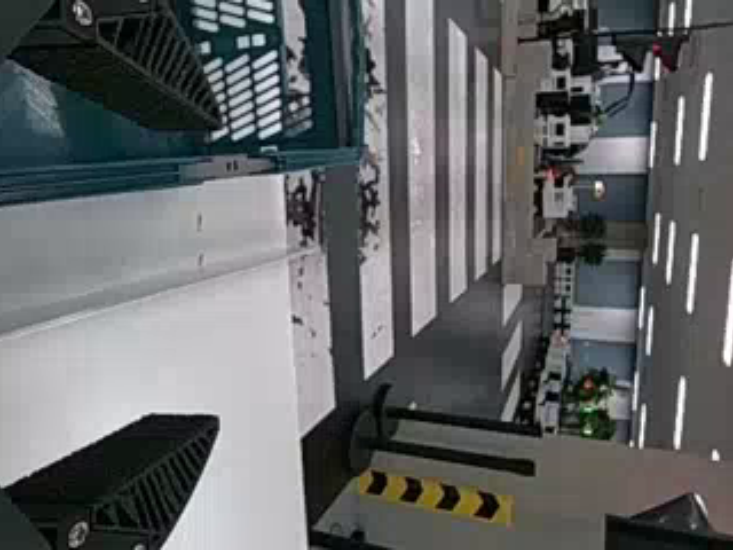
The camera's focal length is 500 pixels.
Operator: Tell me whether the crate @ <170, 166> is closer to the camera than the spot at <615, 358>.
Robot: yes
Operator: Tell me whether the spot at <301, 425> is closer to the camera than the spot at <424, 415>.
Robot: yes
Operator: Tell me whether the spot at <390, 24> is closer to the camera than the spot at <324, 42>.
Robot: no
Operator: Tell me whether the spot at <431, 127> is closer to the camera than the spot at <340, 486>.
Robot: no
Operator: In the actual world, the spot at <390, 24> is how far from the crate @ <170, 166>? Answer in a sentence.
Robot: My estimate is 284 centimeters.
